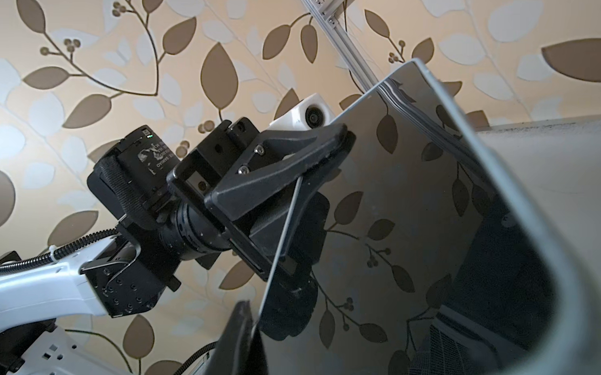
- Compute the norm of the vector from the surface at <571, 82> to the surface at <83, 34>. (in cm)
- It comes to 92.6 centimeters.
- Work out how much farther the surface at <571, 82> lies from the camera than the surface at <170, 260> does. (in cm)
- My estimate is 23.3 centimeters.
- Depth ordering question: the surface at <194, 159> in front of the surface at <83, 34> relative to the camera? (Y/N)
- Y
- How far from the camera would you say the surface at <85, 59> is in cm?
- I'd say 53.0 centimeters.
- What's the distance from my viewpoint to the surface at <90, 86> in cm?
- Roughly 54.0 centimeters from the viewpoint.
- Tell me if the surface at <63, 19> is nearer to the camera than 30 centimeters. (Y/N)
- N
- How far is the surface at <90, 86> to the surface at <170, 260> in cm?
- It's about 52.7 centimeters.
